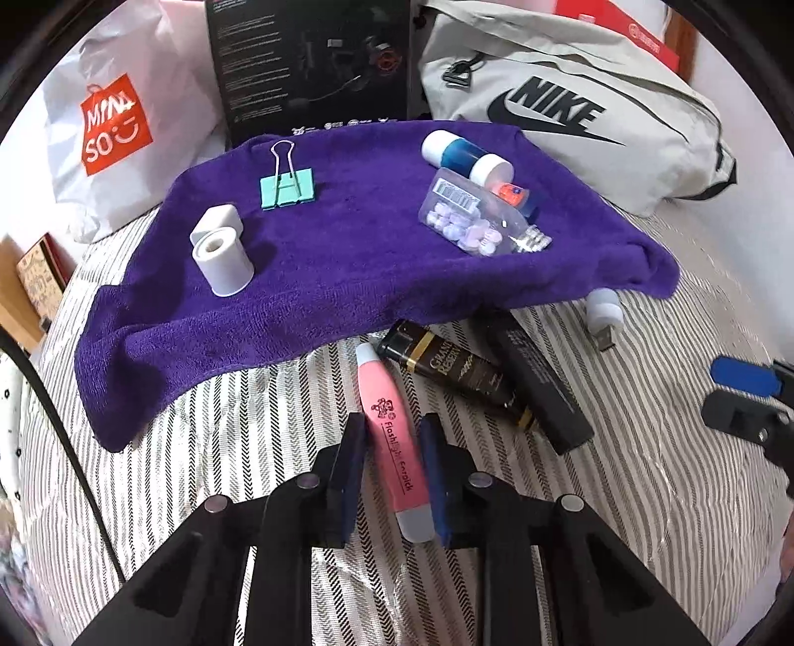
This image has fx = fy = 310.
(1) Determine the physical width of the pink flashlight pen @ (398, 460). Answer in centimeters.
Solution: Approx. 1.5 cm.
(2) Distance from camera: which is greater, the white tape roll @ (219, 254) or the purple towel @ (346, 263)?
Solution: The purple towel.
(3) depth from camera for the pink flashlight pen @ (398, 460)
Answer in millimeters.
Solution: Approx. 110 mm.
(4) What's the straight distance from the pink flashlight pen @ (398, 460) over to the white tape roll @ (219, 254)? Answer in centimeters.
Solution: Approx. 13.6 cm.
